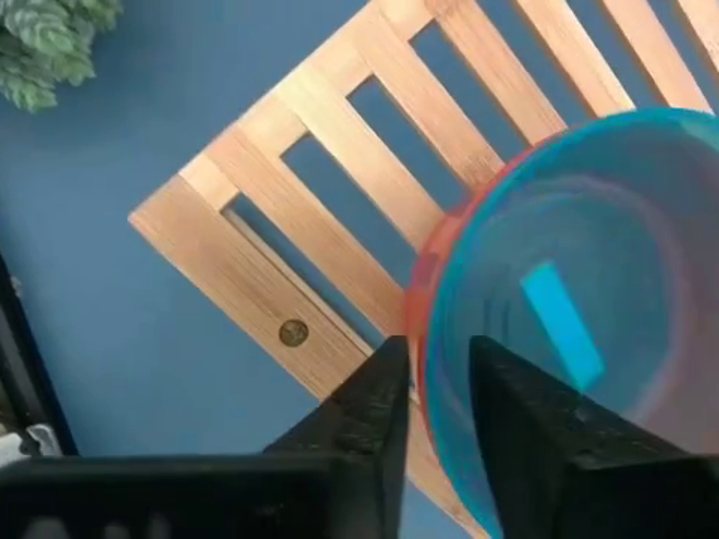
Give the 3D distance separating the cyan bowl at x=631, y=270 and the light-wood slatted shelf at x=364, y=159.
9.3 centimeters.
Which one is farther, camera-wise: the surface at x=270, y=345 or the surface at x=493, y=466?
The surface at x=270, y=345.
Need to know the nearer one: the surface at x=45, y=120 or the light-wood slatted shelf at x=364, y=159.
The light-wood slatted shelf at x=364, y=159.
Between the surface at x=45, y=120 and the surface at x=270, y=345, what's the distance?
22.3 centimeters.
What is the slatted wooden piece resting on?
A plain blue surface
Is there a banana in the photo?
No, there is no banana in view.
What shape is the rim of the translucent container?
Round
